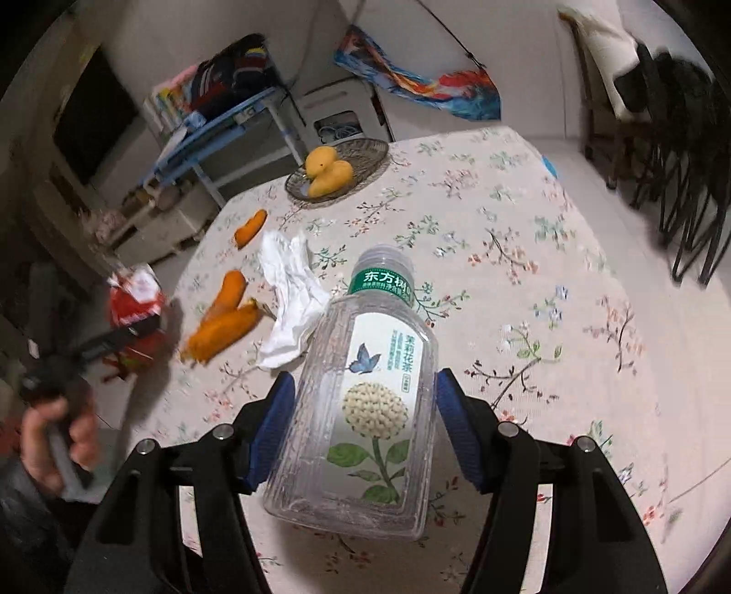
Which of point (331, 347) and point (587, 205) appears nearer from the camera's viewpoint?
point (331, 347)

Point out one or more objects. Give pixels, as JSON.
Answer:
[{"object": "clear plastic bottle", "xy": [370, 392]}]

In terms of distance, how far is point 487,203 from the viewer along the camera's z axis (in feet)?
0.748

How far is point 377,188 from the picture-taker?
0.302 m

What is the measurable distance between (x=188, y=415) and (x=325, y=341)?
0.194 metres

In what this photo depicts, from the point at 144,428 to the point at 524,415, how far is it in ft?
1.106

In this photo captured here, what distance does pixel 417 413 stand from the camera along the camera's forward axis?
97 millimetres

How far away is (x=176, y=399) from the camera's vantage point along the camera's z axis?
0.713 feet

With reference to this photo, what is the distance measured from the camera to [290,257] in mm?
242

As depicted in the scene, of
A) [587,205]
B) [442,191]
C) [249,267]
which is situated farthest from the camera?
[587,205]

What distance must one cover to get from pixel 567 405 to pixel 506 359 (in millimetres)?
47

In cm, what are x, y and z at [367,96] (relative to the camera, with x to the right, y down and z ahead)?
(0.9, -83.1, 88.3)

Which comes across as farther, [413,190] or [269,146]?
[269,146]

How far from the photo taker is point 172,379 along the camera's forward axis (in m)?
0.235

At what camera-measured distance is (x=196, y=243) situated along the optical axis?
1500mm

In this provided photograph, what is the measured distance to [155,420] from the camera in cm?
21.0

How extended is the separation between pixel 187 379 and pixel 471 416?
25.7cm

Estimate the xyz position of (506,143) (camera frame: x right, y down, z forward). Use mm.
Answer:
(179, -206, 278)
